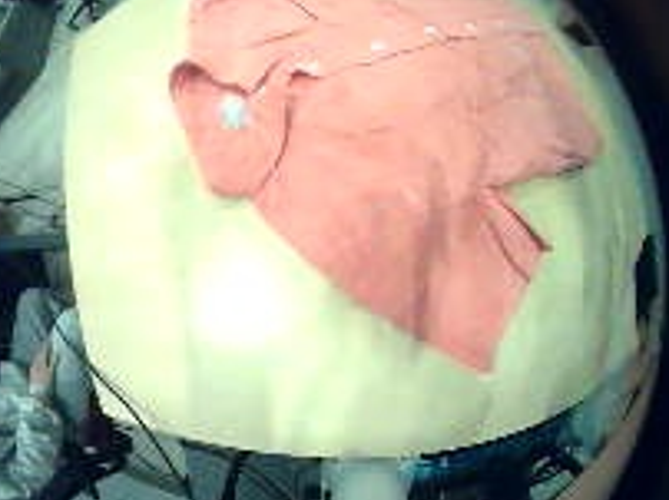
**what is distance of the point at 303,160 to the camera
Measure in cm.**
23.9 cm

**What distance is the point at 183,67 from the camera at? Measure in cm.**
20.9 cm

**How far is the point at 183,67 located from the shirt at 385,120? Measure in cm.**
22.0 cm

